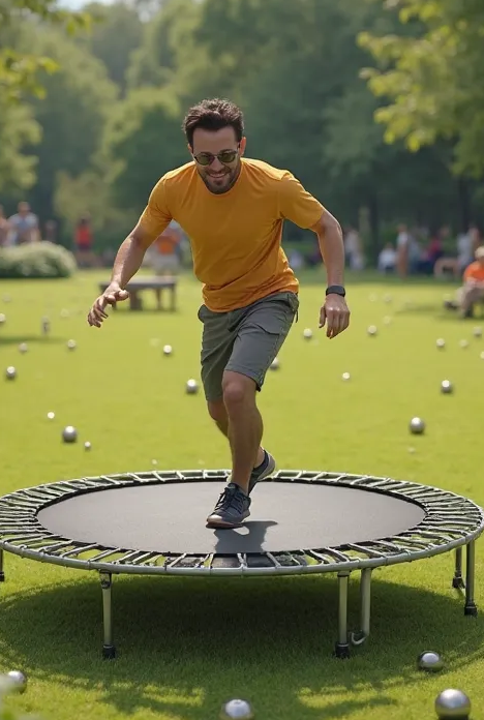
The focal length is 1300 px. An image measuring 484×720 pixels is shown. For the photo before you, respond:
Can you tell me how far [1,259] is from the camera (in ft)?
141

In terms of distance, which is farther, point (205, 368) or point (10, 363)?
point (10, 363)

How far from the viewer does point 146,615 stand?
6276mm

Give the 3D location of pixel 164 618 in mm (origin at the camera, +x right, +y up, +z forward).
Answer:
(-370, -1240, 6218)

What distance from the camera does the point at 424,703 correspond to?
4.97 meters

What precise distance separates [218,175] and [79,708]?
101 inches

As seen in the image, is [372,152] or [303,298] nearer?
[303,298]

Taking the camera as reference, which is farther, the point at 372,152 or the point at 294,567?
the point at 372,152

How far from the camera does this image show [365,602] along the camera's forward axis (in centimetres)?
569

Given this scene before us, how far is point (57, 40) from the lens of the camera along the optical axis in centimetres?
7822

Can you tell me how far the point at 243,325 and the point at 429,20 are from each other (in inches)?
1197

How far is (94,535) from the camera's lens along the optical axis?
6.08 meters

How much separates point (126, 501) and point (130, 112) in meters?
64.9

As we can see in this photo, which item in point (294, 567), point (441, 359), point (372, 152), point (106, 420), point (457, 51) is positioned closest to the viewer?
point (294, 567)

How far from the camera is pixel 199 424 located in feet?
40.3

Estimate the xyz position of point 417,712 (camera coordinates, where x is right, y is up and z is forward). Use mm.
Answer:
(661, -1328, 4880)

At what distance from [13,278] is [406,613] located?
125ft

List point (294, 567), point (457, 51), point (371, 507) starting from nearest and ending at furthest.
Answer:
point (294, 567) → point (371, 507) → point (457, 51)

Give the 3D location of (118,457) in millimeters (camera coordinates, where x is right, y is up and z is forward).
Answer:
(-999, -790, 10466)

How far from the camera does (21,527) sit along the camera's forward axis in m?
6.28

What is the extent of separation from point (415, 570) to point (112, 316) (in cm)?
2038

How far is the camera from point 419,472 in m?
9.69

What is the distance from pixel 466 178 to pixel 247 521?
155 ft
